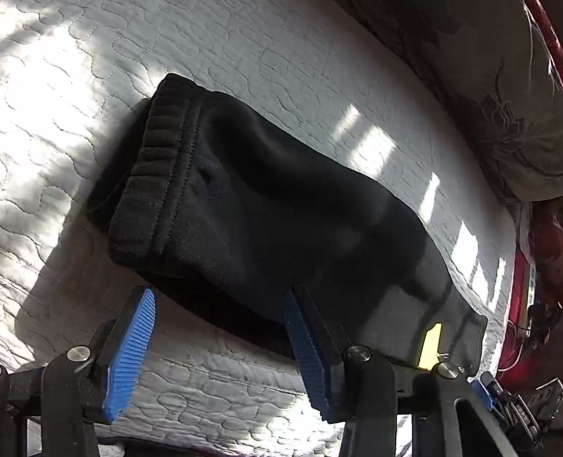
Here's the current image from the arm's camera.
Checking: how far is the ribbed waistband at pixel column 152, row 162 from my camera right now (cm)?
about 13.2 centimetres

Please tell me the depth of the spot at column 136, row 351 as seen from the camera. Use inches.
about 3.4 inches

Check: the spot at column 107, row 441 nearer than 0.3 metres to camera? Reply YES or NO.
YES

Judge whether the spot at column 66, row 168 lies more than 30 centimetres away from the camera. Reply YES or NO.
NO

